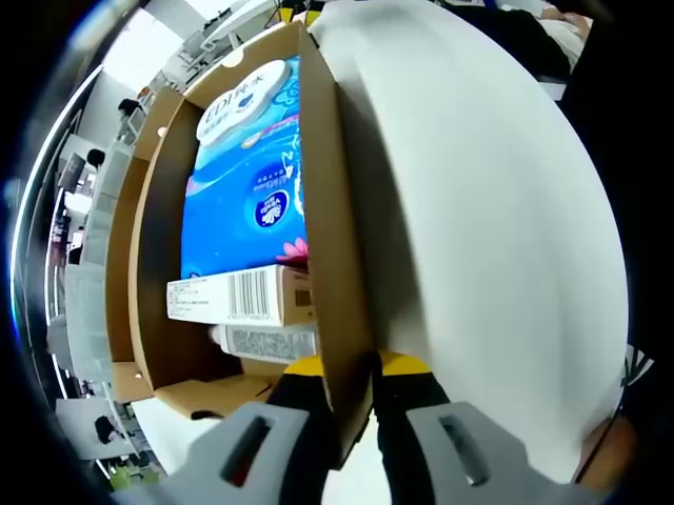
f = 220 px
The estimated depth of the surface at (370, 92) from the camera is 7.1 in.
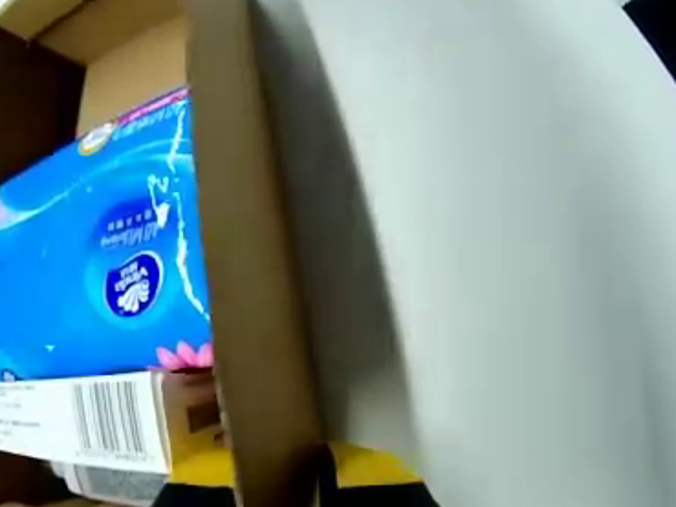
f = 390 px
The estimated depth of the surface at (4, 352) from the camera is 4.3 in.
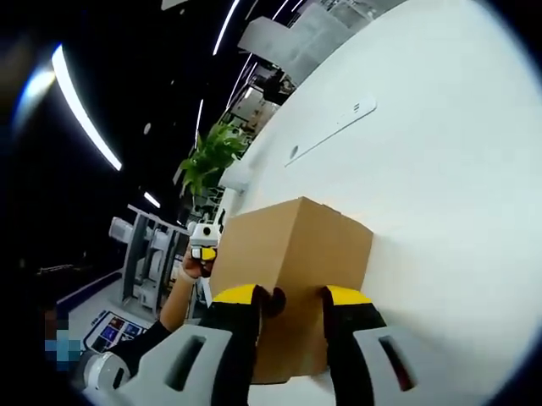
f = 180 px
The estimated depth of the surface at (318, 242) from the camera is 4.7 in.
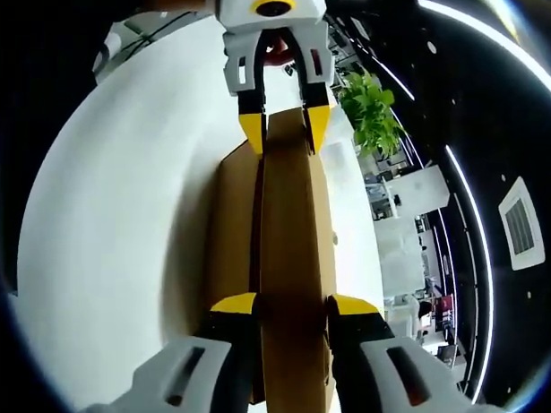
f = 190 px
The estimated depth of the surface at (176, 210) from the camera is 7.9 in.
